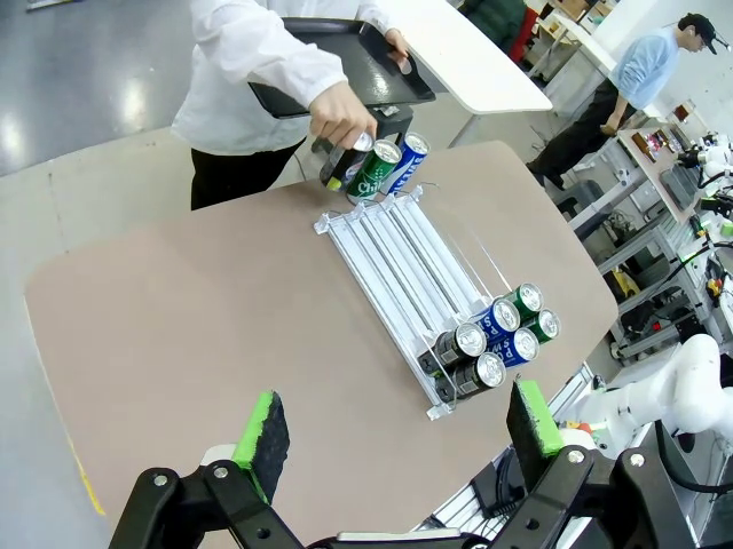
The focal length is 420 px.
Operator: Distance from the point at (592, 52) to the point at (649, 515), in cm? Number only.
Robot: 375.0
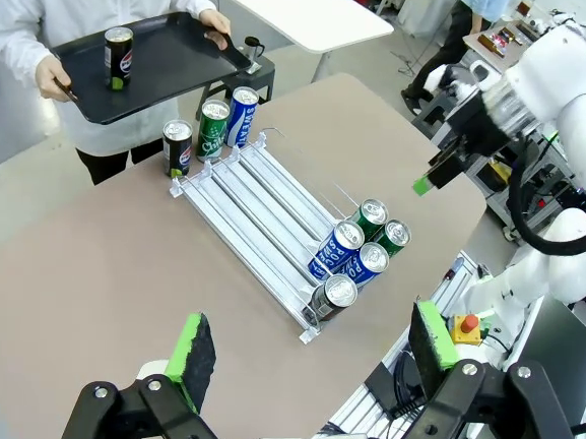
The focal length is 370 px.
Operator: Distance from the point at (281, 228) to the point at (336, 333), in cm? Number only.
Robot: 22.5
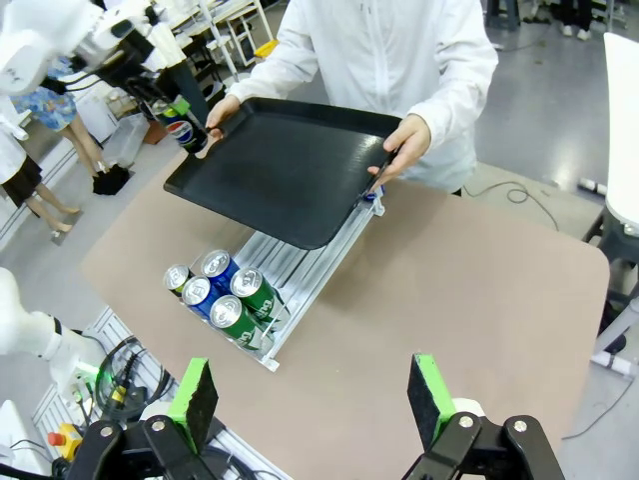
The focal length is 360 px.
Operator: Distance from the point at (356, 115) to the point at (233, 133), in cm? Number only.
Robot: 27.9
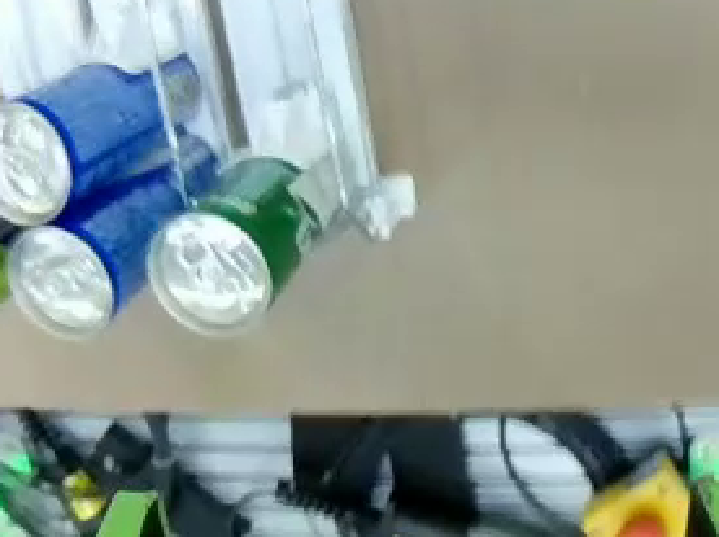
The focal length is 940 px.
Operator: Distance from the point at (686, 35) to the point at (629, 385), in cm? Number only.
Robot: 19.3
